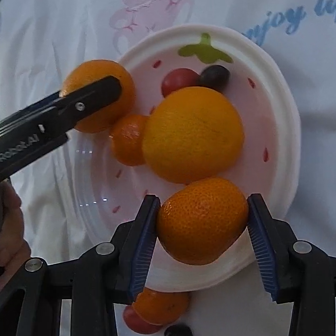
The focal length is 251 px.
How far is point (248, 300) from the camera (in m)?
0.131
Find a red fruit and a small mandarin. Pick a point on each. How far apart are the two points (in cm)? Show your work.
Red fruit: at (139, 322), depth ≈ 16.1 cm
Small mandarin: at (128, 139), depth ≈ 17.4 cm
Gap in the image plane ≈ 15.1 cm
Depth gap = 17.4 − 16.1 = 1.3 cm
Total distance = √(gap in the image plane² + depth gap²) = √(15.1² + 1.3²) = 15.2 cm
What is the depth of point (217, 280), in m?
0.127
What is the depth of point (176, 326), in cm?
15.9
